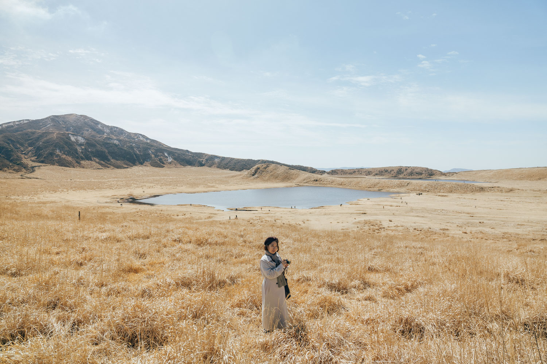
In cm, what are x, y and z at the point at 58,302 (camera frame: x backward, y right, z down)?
(-449, -427, 240)

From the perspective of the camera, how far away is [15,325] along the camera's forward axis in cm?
362

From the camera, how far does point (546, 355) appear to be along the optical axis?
3.21 meters

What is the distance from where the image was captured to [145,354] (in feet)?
10.7

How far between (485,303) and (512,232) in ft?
71.5

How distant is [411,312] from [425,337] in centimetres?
80

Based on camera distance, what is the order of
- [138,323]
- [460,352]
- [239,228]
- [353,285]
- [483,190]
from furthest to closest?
[483,190] > [239,228] > [353,285] > [138,323] > [460,352]

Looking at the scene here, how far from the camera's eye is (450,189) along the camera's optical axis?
67.2 m

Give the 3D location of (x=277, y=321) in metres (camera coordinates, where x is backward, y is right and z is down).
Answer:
(-4.09, 0.08, 2.52)

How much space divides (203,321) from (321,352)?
2151 millimetres

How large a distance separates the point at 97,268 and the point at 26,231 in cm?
598

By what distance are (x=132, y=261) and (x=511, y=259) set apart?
14524 mm

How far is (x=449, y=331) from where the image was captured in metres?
4.13

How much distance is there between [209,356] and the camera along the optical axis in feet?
10.2

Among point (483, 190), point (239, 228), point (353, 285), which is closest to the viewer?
point (353, 285)

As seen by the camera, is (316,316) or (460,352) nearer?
(460,352)

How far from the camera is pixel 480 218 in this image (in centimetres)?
2788

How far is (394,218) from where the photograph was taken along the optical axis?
28.7 meters

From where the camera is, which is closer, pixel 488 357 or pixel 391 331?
pixel 488 357

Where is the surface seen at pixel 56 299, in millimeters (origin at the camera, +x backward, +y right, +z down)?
(-4562, -4384, 2374)

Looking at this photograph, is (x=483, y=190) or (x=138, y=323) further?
(x=483, y=190)

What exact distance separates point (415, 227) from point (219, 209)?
2845 centimetres

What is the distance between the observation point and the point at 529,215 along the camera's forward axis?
1152 inches
